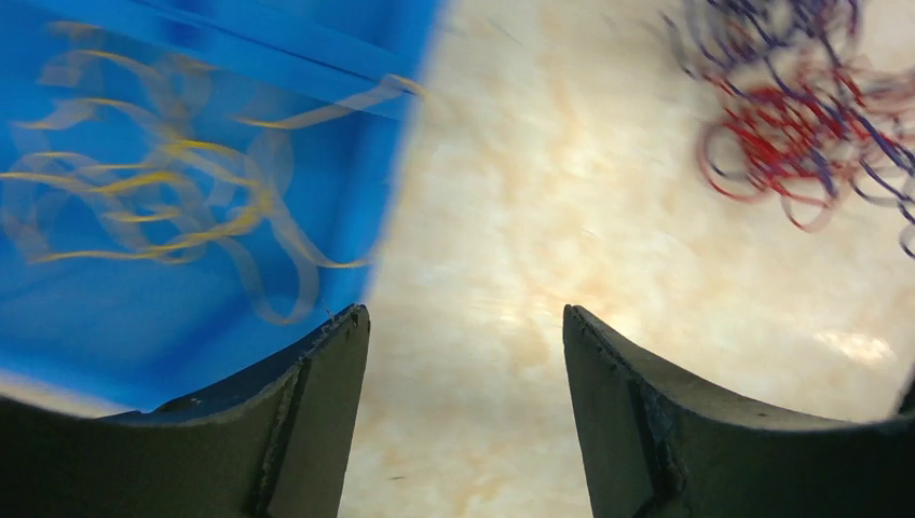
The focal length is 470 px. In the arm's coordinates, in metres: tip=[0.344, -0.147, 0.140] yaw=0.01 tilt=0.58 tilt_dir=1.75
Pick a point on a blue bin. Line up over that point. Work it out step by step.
Blue bin: at (128, 331)
Where the gripper would land: (489, 227)
Gap right in the picture ≈ -0.161 m
Gap up in the picture ≈ -0.033 m
Picture right, in the arm's axes = (cos(yaw), sin(yaw)) = (cos(0.01), sin(0.01)) = (1.000, 0.010)
Picture up, in the arm's axes = (-sin(yaw), cos(yaw)) = (-0.010, 1.000)
Move = gap right * picture right + gap up * picture up = -0.161 * (1.000, 0.010) + (-0.033) * (-0.010, 1.000) = (-0.161, -0.035) m
Target = tip + move = (0.344, -0.147) + (-0.161, -0.035) = (0.183, -0.182) m
Distance to move = sqrt((-0.161)^2 + (-0.035)^2) = 0.165 m
Already lined up (within 0.02 m)? 0.165 >= 0.02, so no
